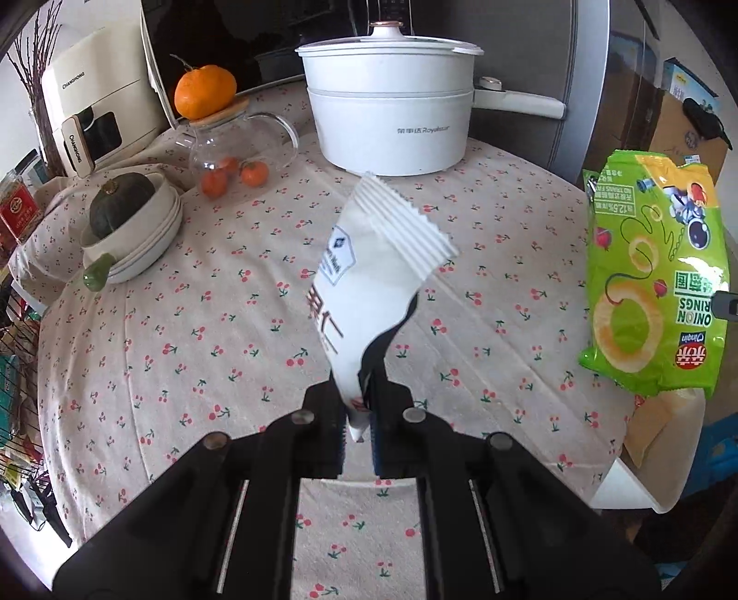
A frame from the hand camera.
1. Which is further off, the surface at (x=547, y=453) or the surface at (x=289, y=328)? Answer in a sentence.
The surface at (x=289, y=328) is more distant.
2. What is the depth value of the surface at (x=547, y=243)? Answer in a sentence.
The surface at (x=547, y=243) sits about 258 mm away.
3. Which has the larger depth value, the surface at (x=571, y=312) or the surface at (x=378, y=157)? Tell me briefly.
The surface at (x=378, y=157), I'd say.
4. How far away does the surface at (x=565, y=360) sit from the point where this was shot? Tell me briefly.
180 mm or so.
